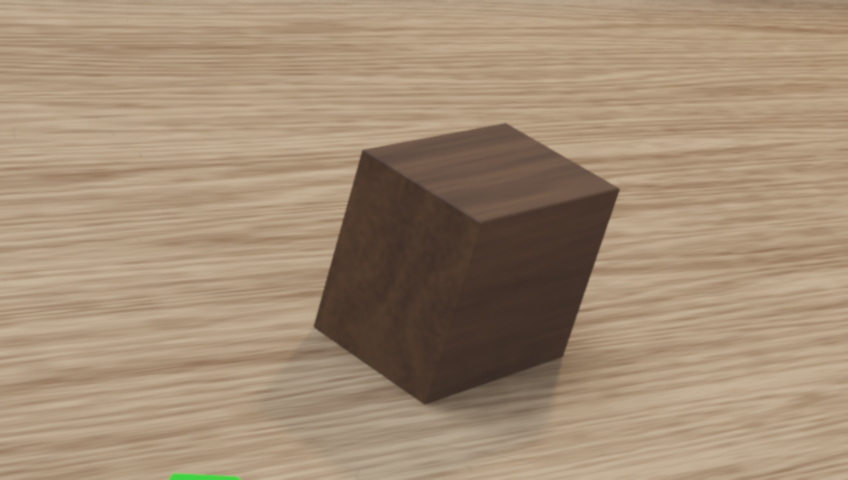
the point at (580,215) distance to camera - 66.0 cm
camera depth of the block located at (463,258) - 62.2 cm
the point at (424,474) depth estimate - 60.5 cm
